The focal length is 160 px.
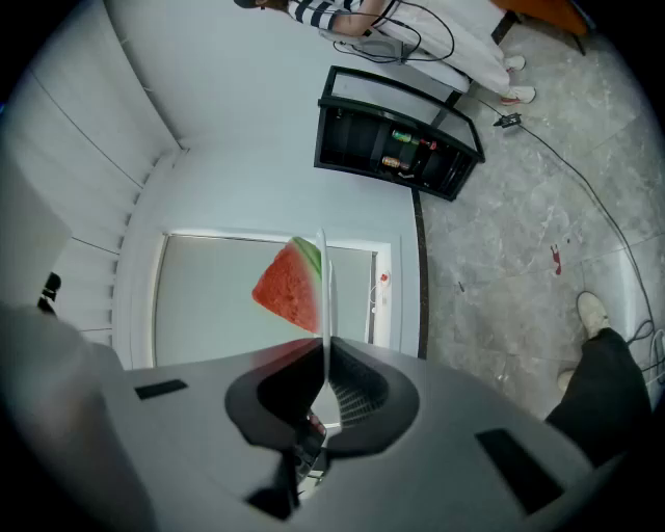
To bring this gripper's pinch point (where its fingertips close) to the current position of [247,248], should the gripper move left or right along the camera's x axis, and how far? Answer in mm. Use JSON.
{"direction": "left", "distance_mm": 730}

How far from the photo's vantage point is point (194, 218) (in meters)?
1.098

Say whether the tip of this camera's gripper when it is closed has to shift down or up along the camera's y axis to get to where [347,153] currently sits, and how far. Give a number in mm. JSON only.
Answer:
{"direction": "up", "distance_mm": 822}

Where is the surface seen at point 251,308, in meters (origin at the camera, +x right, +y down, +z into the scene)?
(-0.665, 0.369, 1.183)

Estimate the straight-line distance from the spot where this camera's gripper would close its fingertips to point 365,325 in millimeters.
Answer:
1311

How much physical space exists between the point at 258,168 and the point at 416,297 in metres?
1.812

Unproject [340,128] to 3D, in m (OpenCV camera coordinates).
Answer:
(0.046, -0.845, 0.804)

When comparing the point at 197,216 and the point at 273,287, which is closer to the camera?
the point at 273,287

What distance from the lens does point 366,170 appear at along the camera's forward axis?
892 mm

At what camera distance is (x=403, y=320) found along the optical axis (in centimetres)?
115.0

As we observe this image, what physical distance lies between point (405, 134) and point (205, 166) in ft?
6.044

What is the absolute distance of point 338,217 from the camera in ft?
4.113

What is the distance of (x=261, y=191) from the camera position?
1.213m

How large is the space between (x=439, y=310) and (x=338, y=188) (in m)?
1.320

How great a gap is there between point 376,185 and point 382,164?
404mm

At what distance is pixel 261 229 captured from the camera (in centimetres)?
115.4

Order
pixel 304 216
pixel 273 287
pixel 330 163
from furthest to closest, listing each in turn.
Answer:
pixel 304 216 > pixel 330 163 > pixel 273 287

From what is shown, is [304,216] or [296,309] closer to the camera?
[296,309]

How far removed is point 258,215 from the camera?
1.171 meters

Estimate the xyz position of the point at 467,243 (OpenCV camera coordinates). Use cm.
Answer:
(91.0, -13.4, 87.2)

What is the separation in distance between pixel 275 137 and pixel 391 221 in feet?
4.858

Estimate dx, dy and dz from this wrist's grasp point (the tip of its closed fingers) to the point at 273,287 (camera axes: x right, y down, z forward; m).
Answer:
(-0.041, -0.033, 0.016)

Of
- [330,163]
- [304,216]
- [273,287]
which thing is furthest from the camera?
[304,216]

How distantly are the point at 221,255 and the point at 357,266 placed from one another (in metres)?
1.218

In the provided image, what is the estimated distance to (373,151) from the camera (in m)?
0.933

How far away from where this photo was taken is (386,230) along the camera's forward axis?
4.214 feet

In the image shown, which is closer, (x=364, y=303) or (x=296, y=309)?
(x=296, y=309)
